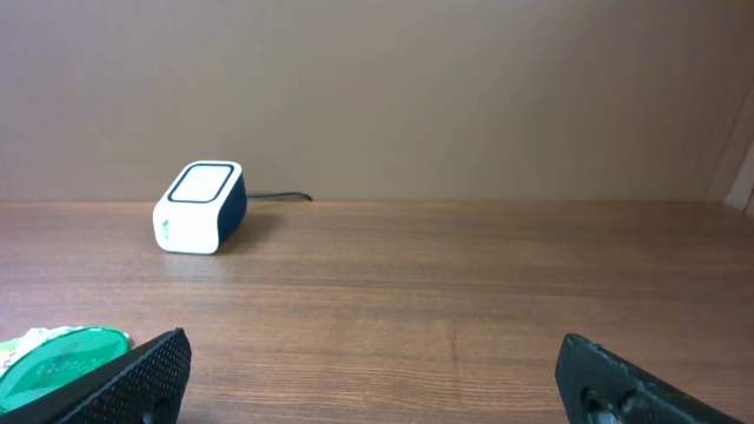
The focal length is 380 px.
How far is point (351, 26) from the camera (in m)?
0.529
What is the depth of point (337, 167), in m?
0.621
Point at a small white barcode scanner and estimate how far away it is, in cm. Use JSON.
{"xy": [200, 210], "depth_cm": 47.8}
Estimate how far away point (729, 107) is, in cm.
55.6
